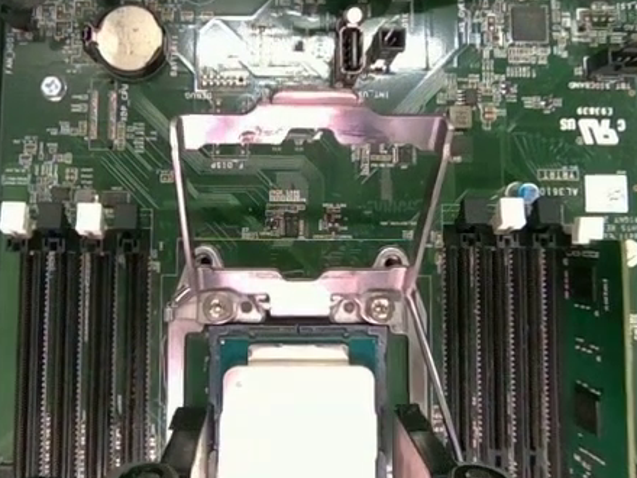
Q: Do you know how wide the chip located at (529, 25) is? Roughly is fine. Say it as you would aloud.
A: Twelve millimetres.
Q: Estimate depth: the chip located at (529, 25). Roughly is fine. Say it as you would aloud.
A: One hundred seventy-eight millimetres.
